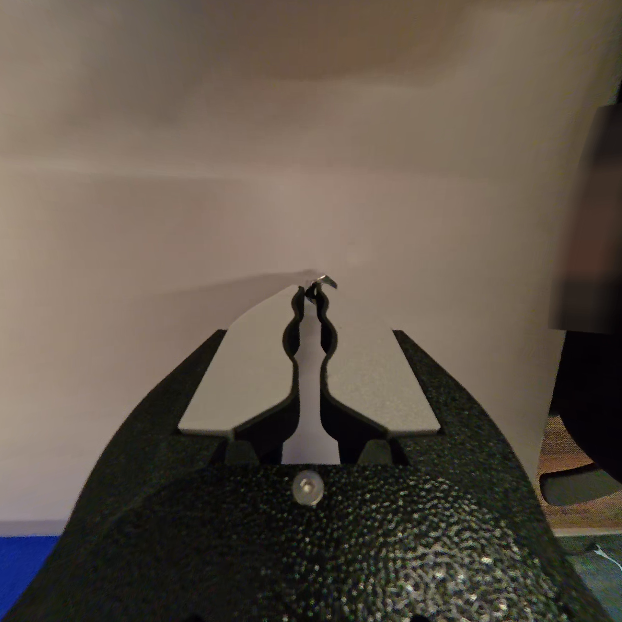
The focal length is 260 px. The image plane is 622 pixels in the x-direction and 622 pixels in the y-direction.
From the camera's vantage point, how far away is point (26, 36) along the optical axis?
127 millimetres

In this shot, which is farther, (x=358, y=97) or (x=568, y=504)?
(x=568, y=504)

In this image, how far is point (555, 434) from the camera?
1102 millimetres

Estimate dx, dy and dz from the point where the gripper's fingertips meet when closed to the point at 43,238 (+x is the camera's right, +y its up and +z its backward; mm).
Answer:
(-149, 31, -2)

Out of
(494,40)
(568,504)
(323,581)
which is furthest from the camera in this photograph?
(568,504)

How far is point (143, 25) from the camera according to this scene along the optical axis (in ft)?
0.43

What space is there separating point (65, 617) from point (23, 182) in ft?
0.64

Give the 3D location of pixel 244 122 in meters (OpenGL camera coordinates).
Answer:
(-0.036, 0.102, -0.142)

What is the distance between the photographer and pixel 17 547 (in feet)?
0.56

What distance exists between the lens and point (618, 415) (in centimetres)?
17.3

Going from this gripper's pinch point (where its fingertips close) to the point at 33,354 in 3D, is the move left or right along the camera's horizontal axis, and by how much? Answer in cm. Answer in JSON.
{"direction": "left", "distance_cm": 16.7}

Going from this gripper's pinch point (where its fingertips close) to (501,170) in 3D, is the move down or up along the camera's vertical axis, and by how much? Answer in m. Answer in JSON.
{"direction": "up", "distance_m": 0.074}

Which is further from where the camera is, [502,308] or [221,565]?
[502,308]

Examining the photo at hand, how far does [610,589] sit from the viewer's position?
1.28 m

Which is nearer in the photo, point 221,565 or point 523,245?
point 221,565

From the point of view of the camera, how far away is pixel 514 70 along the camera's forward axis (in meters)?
0.15

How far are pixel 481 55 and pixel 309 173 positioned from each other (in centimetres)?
11.3

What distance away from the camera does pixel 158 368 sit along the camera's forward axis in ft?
0.54

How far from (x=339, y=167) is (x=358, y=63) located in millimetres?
52

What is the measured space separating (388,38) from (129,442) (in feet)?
0.69

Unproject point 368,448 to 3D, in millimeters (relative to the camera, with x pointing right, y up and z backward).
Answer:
(13, -31, -60)

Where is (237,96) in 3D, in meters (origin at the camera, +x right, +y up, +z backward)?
(-0.039, 0.114, -0.139)

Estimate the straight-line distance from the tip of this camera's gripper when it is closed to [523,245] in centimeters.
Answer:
14.1

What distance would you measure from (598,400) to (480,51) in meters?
0.23

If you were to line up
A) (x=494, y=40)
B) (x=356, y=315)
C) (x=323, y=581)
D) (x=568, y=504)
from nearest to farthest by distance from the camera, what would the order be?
(x=323, y=581) < (x=356, y=315) < (x=494, y=40) < (x=568, y=504)

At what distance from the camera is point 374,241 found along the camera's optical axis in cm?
15.9

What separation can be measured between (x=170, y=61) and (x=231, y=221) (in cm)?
8.2
